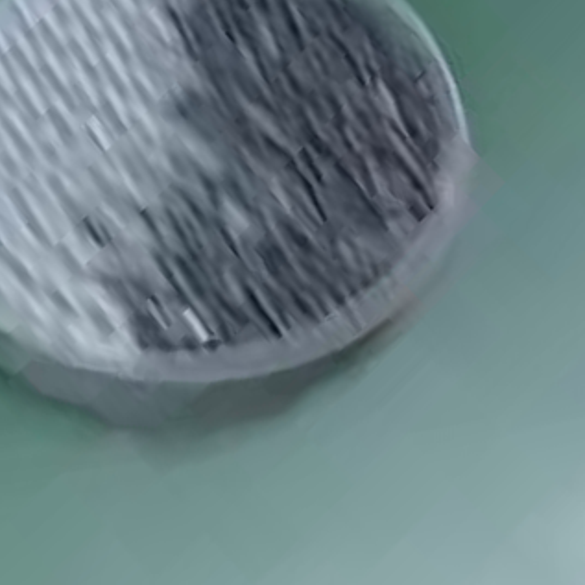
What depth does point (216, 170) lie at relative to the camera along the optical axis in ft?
0.88

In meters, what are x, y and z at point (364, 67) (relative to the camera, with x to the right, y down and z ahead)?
(0.015, -0.047, 0.280)

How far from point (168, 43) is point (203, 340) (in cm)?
7.5

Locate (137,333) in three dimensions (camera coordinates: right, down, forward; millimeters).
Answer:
(-29, 8, 247)

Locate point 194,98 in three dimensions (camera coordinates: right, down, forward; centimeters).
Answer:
(-2.1, -4.1, 27.8)

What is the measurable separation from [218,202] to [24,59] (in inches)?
2.22

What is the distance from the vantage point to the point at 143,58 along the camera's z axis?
0.28 meters

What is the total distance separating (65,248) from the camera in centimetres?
25.7

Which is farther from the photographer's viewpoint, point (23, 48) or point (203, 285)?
point (23, 48)

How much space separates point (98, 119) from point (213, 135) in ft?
0.08

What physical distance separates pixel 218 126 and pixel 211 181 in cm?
1.4

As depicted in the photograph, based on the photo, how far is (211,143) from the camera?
0.893ft

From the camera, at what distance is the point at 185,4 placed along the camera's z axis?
29.0 cm

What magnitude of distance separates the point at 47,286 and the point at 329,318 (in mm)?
54

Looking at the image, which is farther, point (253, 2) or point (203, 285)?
point (253, 2)

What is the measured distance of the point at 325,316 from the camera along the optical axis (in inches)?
9.79

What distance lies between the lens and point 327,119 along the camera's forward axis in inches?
10.81

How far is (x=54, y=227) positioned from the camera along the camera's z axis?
0.26 m

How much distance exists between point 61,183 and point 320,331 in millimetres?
62

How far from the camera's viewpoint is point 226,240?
0.26m
